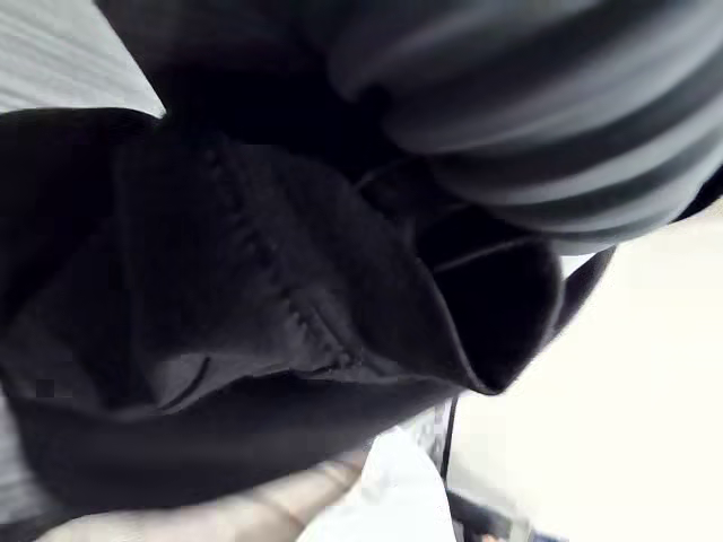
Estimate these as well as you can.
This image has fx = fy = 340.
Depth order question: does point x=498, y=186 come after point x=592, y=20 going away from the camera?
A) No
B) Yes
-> B
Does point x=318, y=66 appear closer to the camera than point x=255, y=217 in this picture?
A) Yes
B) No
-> A
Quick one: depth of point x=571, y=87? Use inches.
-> 2 in
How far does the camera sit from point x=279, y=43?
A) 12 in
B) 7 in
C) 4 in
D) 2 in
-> D
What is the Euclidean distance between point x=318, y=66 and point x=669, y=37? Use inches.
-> 2 in
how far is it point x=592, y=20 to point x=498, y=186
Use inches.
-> 1 in
